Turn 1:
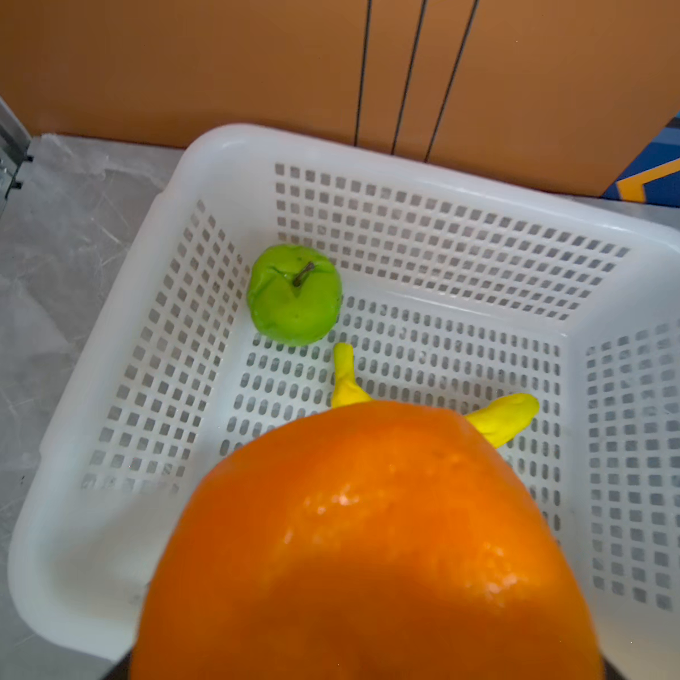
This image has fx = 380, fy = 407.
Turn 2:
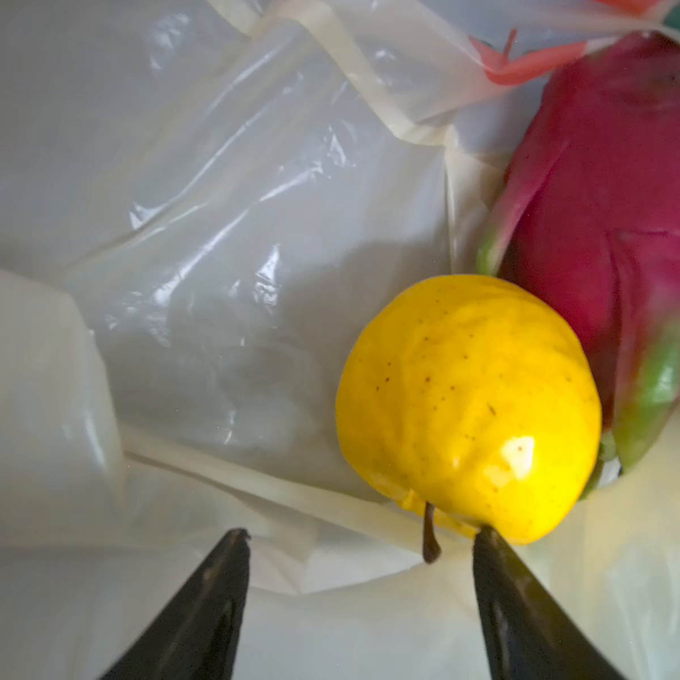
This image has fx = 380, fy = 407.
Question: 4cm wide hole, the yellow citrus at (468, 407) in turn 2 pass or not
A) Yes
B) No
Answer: B

